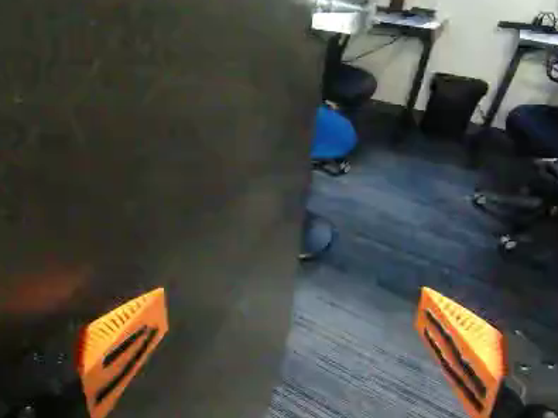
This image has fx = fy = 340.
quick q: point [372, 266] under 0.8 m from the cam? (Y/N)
N

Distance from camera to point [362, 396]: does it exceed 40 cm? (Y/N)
Y

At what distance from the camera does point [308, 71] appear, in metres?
0.450 m

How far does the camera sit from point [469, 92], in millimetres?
2376 mm

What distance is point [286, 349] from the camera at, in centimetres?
105.4 cm

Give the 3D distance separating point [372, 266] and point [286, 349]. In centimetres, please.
58.1 cm

